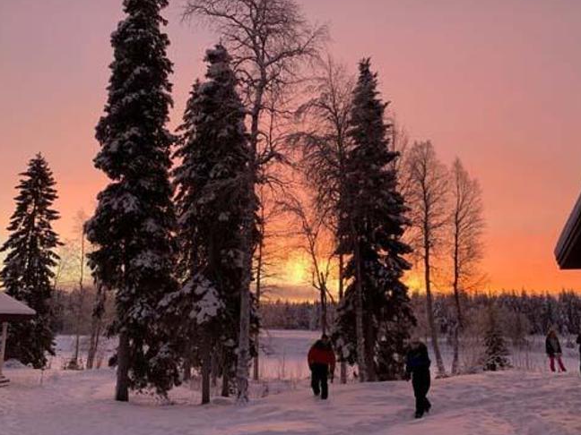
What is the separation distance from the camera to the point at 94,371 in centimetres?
3639

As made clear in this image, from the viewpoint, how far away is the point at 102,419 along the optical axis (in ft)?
50.2

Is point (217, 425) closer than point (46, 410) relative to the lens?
Yes

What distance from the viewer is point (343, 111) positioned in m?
22.1

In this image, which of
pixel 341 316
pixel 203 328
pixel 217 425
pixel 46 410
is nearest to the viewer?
pixel 217 425

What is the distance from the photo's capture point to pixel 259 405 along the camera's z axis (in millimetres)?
15441

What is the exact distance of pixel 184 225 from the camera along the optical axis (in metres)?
21.5

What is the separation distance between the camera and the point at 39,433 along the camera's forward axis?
12535 mm

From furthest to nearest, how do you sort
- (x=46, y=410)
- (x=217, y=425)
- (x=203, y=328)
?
(x=203, y=328)
(x=46, y=410)
(x=217, y=425)

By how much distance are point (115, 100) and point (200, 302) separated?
31.0 ft

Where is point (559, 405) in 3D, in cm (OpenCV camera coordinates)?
(669, 470, 1209)

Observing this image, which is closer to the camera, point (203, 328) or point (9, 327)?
point (203, 328)

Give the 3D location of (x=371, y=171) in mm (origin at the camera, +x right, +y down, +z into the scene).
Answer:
(3916, -2225, 23685)

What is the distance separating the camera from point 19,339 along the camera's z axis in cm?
3437

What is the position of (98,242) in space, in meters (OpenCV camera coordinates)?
(-7.83, 1.01, 20.17)

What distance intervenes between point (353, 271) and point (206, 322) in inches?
318

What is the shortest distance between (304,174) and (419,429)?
1022 centimetres

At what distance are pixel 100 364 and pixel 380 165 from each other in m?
38.2

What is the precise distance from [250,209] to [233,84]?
4776 millimetres

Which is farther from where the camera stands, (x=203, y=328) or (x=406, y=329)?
(x=406, y=329)

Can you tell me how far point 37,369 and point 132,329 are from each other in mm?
18112

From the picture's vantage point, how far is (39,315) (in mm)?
35408

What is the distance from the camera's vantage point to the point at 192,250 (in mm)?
22138
